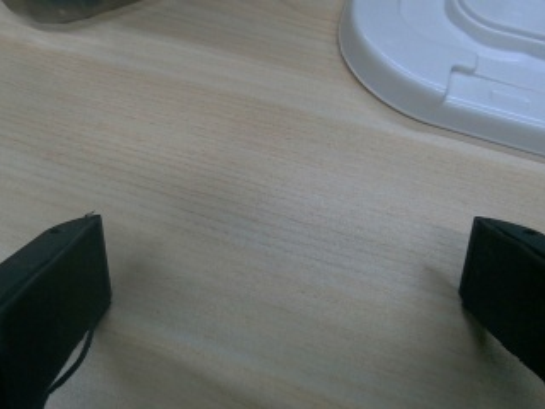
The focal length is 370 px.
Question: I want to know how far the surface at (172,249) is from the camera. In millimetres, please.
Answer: Somewhere near 101 millimetres.

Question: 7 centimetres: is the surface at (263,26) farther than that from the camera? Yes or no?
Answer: Yes.

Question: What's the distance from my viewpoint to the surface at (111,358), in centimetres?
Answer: Estimated at 8.7 centimetres.

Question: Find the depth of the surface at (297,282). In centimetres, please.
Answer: Around 9.9 centimetres.

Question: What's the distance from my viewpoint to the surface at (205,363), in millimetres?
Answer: Depth: 88 millimetres.

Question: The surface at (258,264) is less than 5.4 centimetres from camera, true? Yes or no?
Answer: No.

